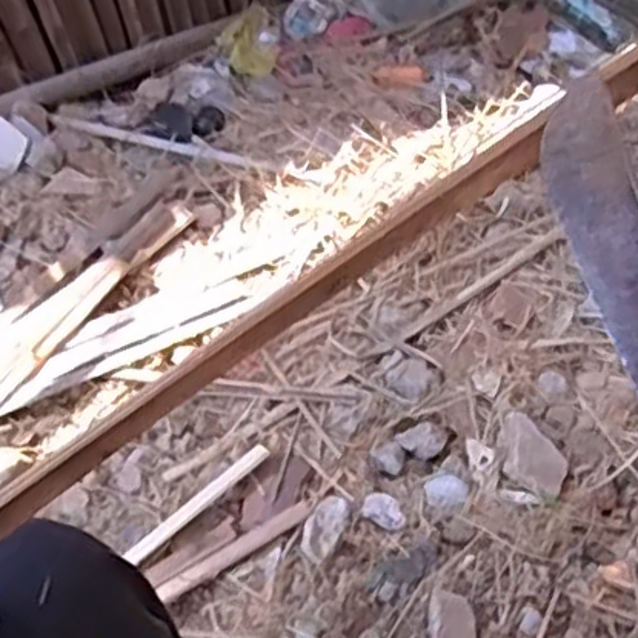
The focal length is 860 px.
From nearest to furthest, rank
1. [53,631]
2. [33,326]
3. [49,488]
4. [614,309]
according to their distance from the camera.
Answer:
1. [614,309]
2. [49,488]
3. [53,631]
4. [33,326]

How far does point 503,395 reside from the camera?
3.290ft

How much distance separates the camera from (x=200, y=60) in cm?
163.9

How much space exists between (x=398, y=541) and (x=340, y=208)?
0.535 m

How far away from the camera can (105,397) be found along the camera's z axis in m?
1.135

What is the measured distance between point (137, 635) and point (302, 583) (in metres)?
0.453

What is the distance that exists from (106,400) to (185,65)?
2.508 ft

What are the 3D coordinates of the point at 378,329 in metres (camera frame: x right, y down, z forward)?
(0.081, 0.015, 1.123)

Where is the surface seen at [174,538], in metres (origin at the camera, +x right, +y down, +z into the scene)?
(-0.153, 0.239, 0.951)

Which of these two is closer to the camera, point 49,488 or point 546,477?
point 49,488

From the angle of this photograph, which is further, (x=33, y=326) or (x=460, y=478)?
(x=33, y=326)

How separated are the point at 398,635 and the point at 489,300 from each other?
0.456 meters

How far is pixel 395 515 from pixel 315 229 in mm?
478

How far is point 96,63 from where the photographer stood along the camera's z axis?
5.230 ft

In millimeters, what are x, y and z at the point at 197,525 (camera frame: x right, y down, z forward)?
(-130, 228, 965)

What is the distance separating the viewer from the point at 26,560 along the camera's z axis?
484mm

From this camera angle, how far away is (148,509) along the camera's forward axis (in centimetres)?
99.6

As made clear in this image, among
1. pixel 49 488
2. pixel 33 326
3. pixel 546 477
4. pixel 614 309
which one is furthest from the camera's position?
pixel 33 326

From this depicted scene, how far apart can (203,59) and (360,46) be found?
291 millimetres

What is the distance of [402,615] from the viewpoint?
0.892m

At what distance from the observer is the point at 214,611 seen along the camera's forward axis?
0.910 metres

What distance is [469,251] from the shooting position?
1191 millimetres
